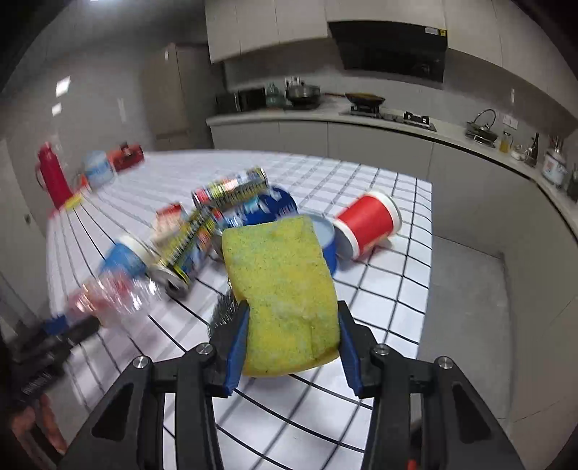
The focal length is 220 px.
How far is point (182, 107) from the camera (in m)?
1.691
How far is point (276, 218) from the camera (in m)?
0.262
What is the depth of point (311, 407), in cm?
14.5
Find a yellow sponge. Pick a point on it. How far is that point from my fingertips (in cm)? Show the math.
Where the fingertips would meet: pixel (293, 309), depth ≈ 12.9 cm
Yellow sponge: pixel (275, 265), depth ≈ 12.2 cm
Forward = object depth − fingertip depth = 12.2 − 12.9 = -0.7 cm
Right of the fingertips ≈ -1.0 cm
Down from the fingertips ≈ -2.7 cm
Distance = √(forward² + right² + down²) = √((-0.7)² + (-1.0)² + (-2.7)²) = 3.0 cm
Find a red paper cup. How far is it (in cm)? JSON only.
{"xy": [372, 219], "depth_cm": 24.0}
